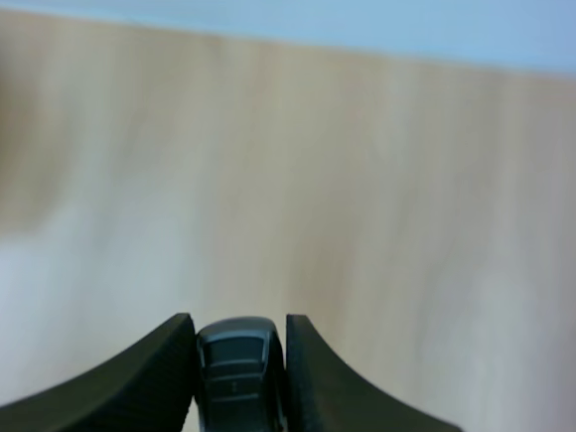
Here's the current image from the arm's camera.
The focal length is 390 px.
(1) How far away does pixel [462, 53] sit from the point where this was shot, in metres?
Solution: 0.254m
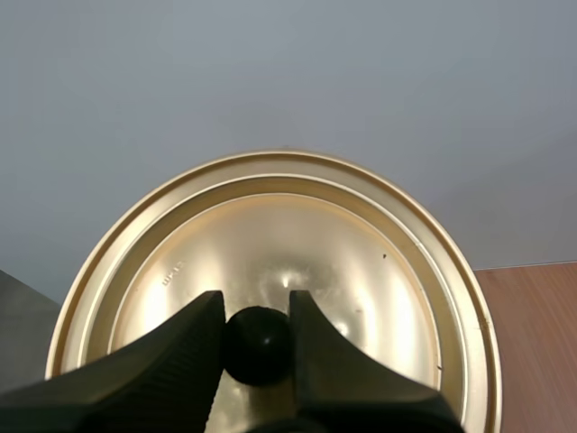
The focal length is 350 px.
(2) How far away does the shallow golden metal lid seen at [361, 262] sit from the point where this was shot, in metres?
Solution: 0.155m
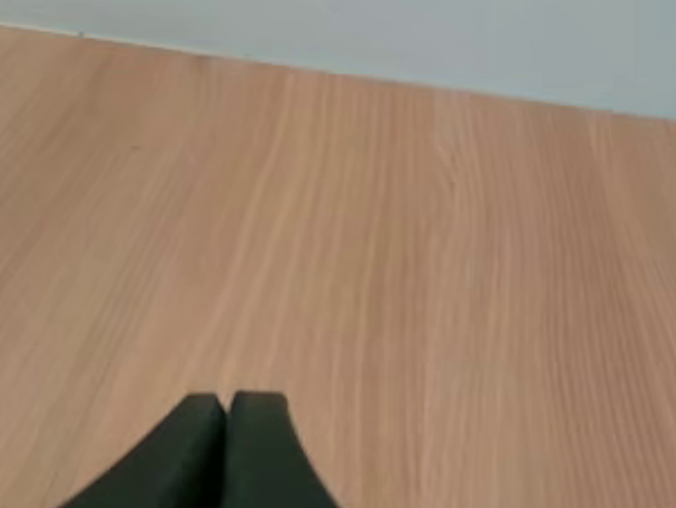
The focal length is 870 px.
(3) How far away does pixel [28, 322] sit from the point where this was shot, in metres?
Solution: 0.308m
